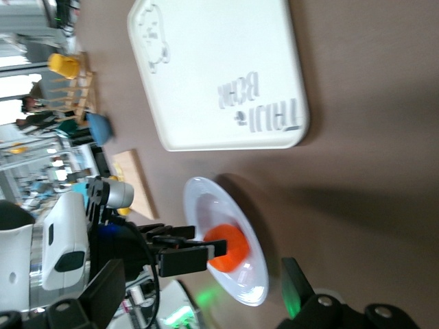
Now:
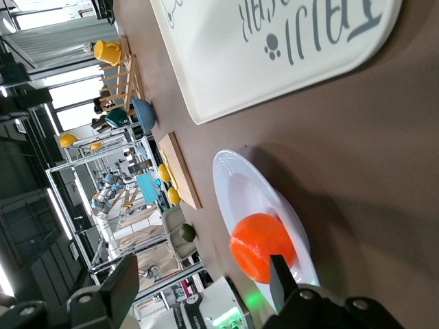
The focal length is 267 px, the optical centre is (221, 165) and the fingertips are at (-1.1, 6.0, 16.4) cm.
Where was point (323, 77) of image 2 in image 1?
[272, 147]
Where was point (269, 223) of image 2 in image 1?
[232, 230]
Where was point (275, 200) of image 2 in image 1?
[239, 214]
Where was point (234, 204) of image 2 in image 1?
[200, 216]
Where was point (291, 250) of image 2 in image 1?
[247, 251]
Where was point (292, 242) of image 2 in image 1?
[249, 245]
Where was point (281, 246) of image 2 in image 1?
[240, 247]
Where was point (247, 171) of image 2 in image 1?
[218, 193]
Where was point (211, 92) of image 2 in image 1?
[186, 131]
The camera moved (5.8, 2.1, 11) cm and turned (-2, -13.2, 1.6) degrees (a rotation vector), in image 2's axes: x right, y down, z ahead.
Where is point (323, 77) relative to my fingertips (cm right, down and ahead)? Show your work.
In image 1: (272, 147)
Lens distortion: small
Without the rotation = (272, 147) rotated by (2, 13.2, -1.6) degrees = (340, 133)
Parallax in y = 133 − 77 = 56 px
Pixels from centre = 133 − 165 = -32 px
Depth = (focal length × move down − pixels from centre × move ahead) / parallax = (267 × 2.1 − (-32) × 11) / 56 = (560.7 − (-352)) / 56 = 912.7 / 56 = 16.3 cm
Right of the camera = (x − centre x) × depth / focal length = (323 − 221) × 16.3 / 267 = 6.2 cm
Down from the camera = (y − centre y) × depth / focal length = (77 − 165) × 16.3 / 267 = -5.4 cm
From the fingertips = (right, down, depth) − fingertips = (6.2, -5.4, 16.3) − (-1.1, 6.0, 16.4) = (7.3, -11.4, -0.1) cm
Between the fingers? no
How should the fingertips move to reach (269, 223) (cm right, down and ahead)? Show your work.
In image 1: (232, 230)
Lens distortion: small
Without the rotation = (232, 230) rotated by (2, 13.2, -1.6) degrees = (297, 221)
Parallax in x = 297 − 269 = 28 px
Pixels from centre = 297 − 221 = 76 px
Depth = (focal length × move right − pixels from centre × move ahead) / parallax = (267 × 5.8 − 76 × 11) / 28 = (1548.6 − 836) / 28 = 712.6 / 28 = 25.4 cm
Right of the camera = (x − centre x) × depth / focal length = (269 − 221) × 25.4 / 267 = 4.6 cm
Down from the camera = (y − centre y) × depth / focal length = (223 − 165) × 25.4 / 267 = 5.5 cm
From the fingertips = (right, down, depth) − fingertips = (4.6, 5.5, 25.4) − (-1.1, 6.0, 16.4) = (5.7, -0.5, 9.0) cm
Between the fingers? no
